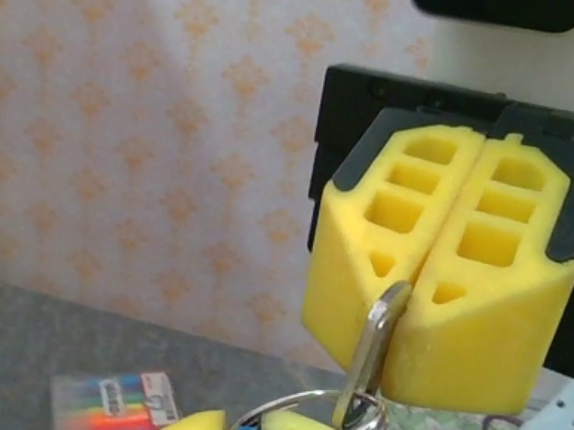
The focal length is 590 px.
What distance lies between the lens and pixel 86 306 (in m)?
0.808

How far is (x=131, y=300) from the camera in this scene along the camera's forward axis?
33.86 inches

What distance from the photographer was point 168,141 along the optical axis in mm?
772

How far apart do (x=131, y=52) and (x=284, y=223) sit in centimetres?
29.8

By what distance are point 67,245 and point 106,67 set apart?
27.5 centimetres

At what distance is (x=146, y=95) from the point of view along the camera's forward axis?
0.759 meters

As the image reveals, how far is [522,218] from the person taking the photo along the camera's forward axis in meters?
0.121

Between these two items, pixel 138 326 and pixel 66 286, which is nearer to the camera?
pixel 138 326

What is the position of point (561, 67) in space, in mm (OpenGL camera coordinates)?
(71, 38, -158)

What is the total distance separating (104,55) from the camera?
0.753 meters

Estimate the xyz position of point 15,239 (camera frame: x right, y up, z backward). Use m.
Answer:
(-0.420, -0.038, -0.870)

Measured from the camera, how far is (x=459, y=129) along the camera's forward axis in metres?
0.140

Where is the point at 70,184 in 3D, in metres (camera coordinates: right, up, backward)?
(-0.314, 0.044, -0.822)

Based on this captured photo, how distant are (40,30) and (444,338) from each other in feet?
2.615

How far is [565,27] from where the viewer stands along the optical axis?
140 millimetres

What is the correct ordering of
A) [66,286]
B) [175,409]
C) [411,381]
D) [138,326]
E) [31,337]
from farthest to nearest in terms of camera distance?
[66,286]
[138,326]
[31,337]
[175,409]
[411,381]

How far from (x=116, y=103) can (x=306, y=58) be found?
0.262 m

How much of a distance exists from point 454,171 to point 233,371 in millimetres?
639

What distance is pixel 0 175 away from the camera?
84.1cm

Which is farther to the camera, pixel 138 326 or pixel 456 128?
pixel 138 326

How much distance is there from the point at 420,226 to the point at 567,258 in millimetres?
26

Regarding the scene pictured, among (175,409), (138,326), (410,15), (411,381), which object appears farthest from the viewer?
(138,326)

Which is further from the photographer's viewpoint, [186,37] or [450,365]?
[186,37]
